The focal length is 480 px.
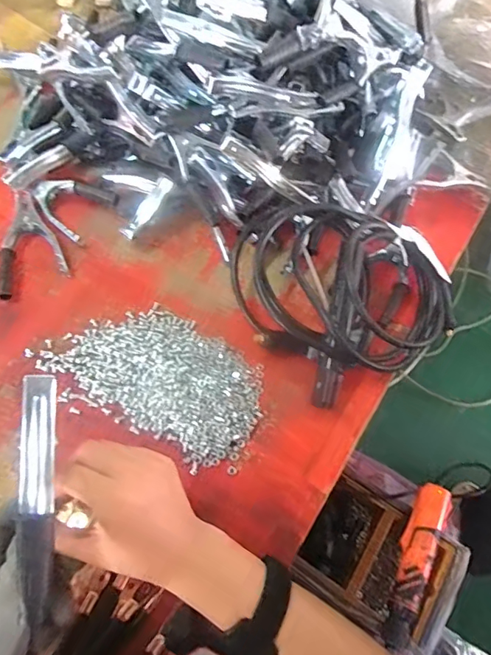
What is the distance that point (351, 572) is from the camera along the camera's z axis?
716 mm

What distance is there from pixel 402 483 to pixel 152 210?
60.7cm

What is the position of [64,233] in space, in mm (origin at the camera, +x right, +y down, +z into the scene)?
(-230, -120, 611)

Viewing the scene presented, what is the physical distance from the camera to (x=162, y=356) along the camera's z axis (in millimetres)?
538

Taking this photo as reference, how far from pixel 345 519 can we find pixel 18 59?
32.96 inches

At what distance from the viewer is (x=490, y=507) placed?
1.305 meters

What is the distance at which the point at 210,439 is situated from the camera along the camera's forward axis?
50.7 cm

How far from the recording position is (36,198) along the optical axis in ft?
2.034

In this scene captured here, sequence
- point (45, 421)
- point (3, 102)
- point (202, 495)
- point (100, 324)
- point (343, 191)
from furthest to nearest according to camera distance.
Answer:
1. point (3, 102)
2. point (343, 191)
3. point (100, 324)
4. point (202, 495)
5. point (45, 421)

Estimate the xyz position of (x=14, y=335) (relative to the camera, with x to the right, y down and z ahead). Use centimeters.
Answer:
(-26.6, 0.9, 55.3)

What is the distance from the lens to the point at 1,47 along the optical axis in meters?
0.732

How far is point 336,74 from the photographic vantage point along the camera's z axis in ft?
1.968

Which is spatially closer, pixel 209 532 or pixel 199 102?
pixel 209 532

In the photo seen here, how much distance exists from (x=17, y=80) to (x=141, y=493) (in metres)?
0.678

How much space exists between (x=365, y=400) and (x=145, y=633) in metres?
0.315

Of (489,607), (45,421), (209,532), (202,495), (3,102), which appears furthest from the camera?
(489,607)

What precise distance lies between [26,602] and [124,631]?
6.72 inches

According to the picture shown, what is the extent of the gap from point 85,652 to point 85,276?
0.392 metres

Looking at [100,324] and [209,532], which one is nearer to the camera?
[209,532]

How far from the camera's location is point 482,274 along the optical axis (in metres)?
1.495

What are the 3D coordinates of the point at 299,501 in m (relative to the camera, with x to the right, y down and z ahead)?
(0.055, 0.178, 0.490)

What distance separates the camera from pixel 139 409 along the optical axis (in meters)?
0.516

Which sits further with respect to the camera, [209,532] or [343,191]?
[343,191]
